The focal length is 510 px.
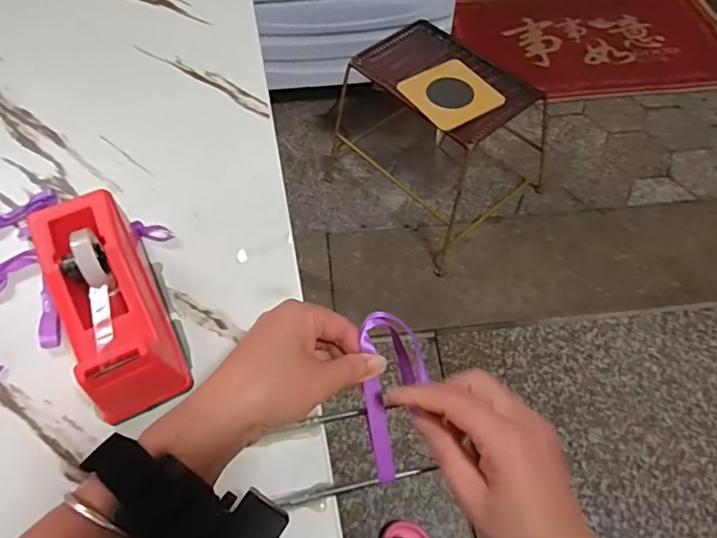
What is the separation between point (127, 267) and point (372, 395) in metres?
0.19

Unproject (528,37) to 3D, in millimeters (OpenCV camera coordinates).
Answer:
(594, -810, 1792)

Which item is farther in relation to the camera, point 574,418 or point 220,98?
point 574,418

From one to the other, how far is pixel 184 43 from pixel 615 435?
1061 millimetres

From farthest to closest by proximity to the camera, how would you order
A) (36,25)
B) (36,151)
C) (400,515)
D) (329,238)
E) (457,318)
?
(329,238) → (457,318) → (400,515) → (36,25) → (36,151)

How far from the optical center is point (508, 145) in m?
1.49

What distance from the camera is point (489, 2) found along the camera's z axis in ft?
6.37

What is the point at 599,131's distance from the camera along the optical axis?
1.54m

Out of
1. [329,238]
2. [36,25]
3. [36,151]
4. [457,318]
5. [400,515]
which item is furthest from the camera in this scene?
[329,238]

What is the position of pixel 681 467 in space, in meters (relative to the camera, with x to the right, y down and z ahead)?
(0.654, 0.402, 1.031)

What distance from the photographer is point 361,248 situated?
1.31 metres

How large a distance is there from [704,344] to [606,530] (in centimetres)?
51.0

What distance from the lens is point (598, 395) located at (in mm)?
1108

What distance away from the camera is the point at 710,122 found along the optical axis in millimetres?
1561

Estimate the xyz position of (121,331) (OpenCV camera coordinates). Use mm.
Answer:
(-150, 40, 329)

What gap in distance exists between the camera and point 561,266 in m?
1.30

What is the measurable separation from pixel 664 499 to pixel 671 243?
643mm

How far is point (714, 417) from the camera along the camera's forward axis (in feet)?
3.56

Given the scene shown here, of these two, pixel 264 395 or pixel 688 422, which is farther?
pixel 688 422

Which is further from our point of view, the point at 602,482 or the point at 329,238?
the point at 329,238

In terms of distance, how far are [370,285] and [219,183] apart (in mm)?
793

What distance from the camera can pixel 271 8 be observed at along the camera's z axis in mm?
1301

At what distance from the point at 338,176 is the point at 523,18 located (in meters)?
1.01
